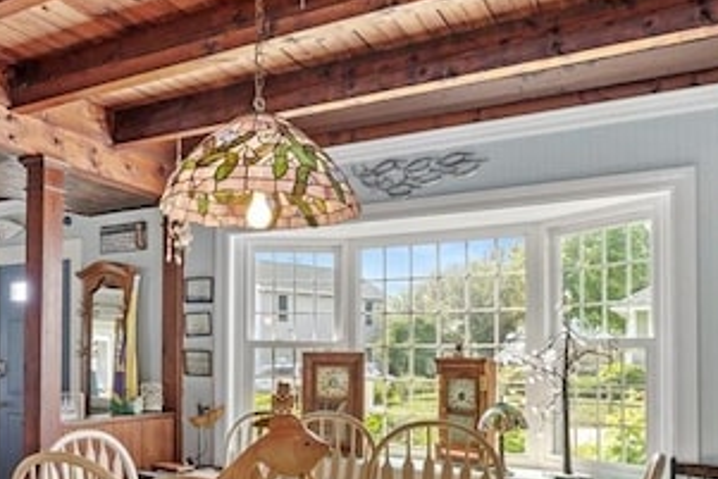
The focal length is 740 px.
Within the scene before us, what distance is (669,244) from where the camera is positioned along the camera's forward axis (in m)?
3.53

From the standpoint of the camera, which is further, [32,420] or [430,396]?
[430,396]

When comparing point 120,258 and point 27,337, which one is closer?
point 27,337

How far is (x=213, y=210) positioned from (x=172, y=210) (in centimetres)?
13

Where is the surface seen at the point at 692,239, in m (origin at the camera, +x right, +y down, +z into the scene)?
(1.40, 0.03, 3.43)

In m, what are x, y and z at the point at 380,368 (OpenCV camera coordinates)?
(0.11, 0.74, 4.17)

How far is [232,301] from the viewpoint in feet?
14.4

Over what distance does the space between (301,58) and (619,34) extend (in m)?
1.30

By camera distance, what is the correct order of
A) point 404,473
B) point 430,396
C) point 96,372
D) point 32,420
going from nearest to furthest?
point 404,473
point 32,420
point 430,396
point 96,372

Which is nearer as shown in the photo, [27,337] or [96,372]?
[27,337]

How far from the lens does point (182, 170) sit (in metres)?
2.17

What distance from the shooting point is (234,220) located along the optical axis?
242cm

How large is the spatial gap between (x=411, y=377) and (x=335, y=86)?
5.28 feet

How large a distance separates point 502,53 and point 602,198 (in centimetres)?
90

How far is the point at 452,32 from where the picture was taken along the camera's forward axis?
3300mm

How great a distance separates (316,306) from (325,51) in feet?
5.03

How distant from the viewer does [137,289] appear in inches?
187

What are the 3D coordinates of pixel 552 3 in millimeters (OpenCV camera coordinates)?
(705, -869, 3091)

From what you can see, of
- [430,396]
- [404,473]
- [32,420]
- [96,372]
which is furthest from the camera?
[96,372]

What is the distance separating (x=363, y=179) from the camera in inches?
164

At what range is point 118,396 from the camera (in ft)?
15.1

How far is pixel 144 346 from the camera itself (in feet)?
15.3

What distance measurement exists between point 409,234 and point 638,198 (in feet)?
3.84
